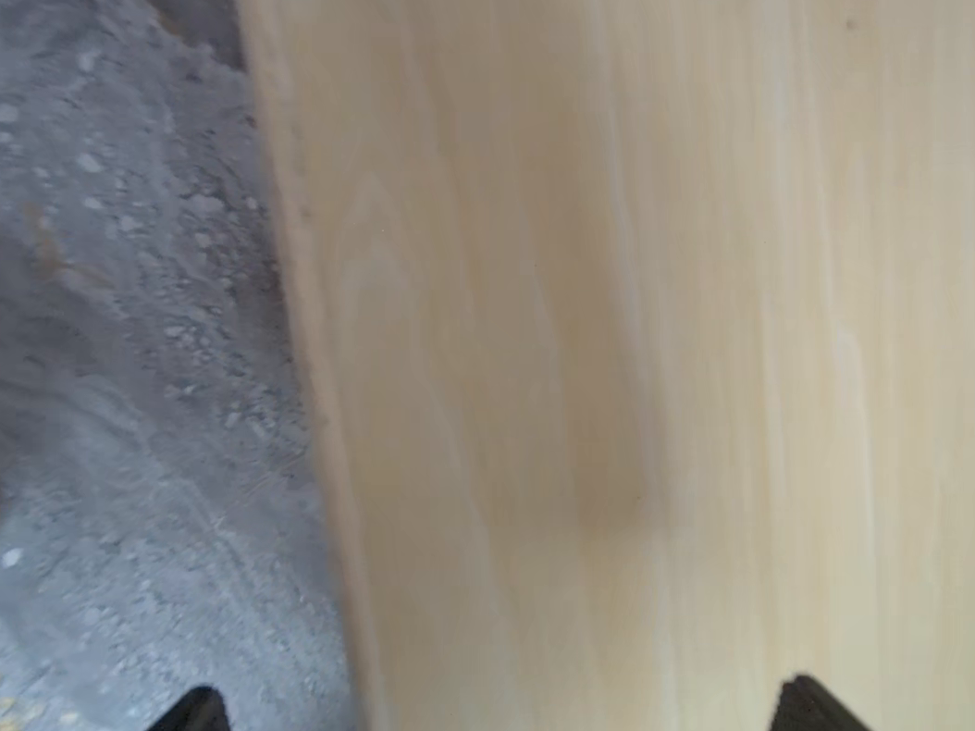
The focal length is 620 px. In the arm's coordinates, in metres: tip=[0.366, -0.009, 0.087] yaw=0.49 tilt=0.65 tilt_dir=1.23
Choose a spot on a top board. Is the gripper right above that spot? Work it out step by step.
Top board: at (682, 119)
Spot straight below the gripper: (486, 687)
Gap right in the picture: about 0.043 m
Gap up in the picture: about 0.091 m
Picture right, in the arm's axes = (cos(yaw), sin(yaw)) = (cos(0.49), sin(0.49)) = (0.882, 0.471)
Picture up, in the arm's axes = (-sin(yaw), cos(yaw)) = (-0.471, 0.882)
Move = gap right * picture right + gap up * picture up = 0.043 * (0.882, 0.471) + 0.091 * (-0.471, 0.882) = (-0.005, 0.101) m
New position = tip + move = (0.366, -0.009) + (-0.005, 0.101) = (0.361, 0.092) m
Distance to move = sqrt((-0.005)^2 + 0.101^2) = 0.101 m
Lined up (within 0.02 m)? 0.101 >= 0.02, so no
